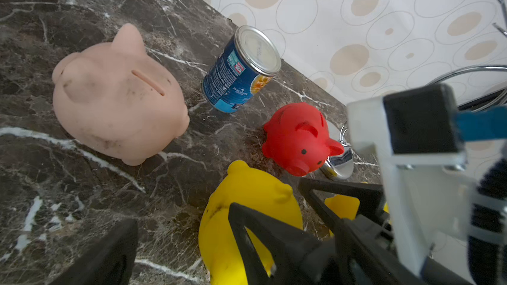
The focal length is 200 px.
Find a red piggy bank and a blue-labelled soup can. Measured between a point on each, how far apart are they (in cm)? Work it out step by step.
Red piggy bank: at (299, 145), depth ≈ 30.0 cm
Blue-labelled soup can: at (246, 66), depth ≈ 27.5 cm
Offset in the image plane ≈ 13.2 cm
Depth offset = 30.0 - 27.5 = 2.5 cm
Distance = sqrt(offset in the image plane^2 + depth offset^2) = sqrt(13.2^2 + 2.5^2) = 13.4 cm
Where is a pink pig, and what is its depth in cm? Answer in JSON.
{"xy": [120, 108], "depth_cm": 16.3}
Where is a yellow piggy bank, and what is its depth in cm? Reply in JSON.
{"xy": [250, 187], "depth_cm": 20.1}
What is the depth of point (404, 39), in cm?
54.6
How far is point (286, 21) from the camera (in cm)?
53.6
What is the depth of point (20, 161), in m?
0.184
